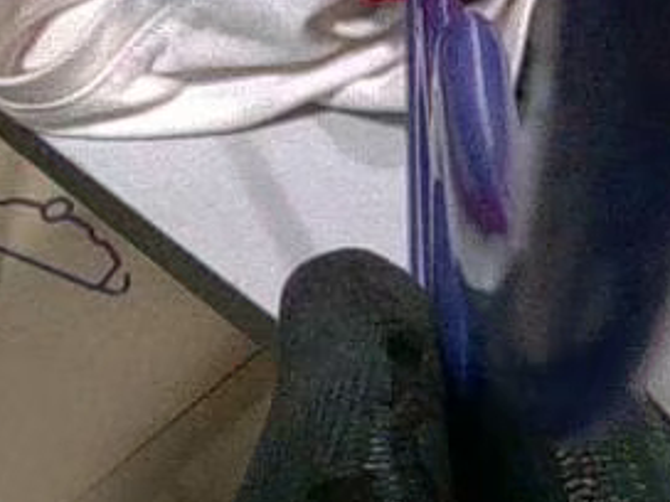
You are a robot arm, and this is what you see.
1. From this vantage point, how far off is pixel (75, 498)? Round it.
100 cm.
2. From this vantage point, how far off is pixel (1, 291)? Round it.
121 cm.
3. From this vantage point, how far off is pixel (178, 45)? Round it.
22 cm.
